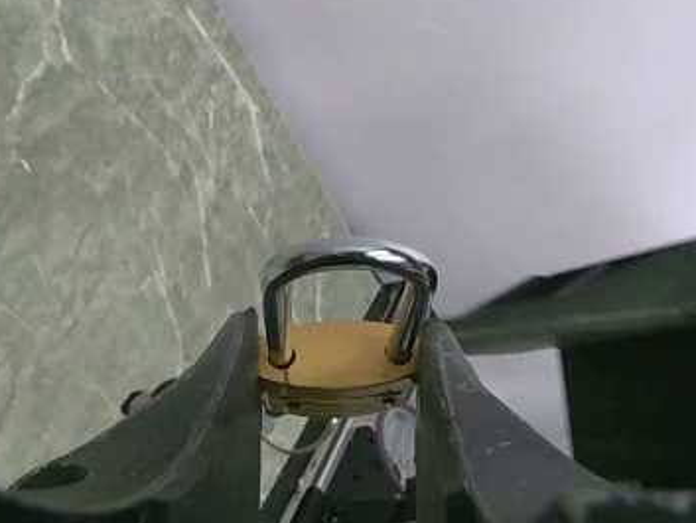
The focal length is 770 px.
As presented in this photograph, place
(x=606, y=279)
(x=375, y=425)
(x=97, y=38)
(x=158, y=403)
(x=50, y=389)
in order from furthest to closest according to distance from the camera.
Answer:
(x=375, y=425) > (x=97, y=38) > (x=50, y=389) > (x=606, y=279) > (x=158, y=403)

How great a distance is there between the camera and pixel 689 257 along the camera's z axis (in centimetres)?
17.2

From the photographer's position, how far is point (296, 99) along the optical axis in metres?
0.726

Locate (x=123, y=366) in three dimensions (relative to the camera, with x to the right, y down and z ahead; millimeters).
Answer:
(-138, 64, 481)

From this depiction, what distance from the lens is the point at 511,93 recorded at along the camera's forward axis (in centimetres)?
65.3

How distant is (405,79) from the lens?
2.227 ft

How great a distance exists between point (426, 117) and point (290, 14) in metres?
0.151

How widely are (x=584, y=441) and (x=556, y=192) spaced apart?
19.78 inches

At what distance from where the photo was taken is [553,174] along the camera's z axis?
2.237 ft

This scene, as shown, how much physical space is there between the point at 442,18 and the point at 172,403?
589 mm

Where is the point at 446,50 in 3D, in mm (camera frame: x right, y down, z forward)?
(84, -180, 651)

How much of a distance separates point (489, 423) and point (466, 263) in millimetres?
684

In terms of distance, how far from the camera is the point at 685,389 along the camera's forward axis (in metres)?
0.197

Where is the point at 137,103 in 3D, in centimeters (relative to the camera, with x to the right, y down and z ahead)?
(-14.7, -11.1, 54.4)

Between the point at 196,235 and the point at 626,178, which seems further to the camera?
the point at 626,178

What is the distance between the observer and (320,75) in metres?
0.704

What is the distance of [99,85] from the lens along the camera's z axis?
520mm

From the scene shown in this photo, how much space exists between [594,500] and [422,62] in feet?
2.162

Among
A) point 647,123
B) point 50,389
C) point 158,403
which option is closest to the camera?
point 158,403

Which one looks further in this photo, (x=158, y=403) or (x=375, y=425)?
(x=375, y=425)

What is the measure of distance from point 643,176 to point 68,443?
496 millimetres

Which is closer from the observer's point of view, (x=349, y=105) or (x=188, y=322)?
(x=188, y=322)

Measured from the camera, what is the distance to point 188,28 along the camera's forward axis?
610 mm
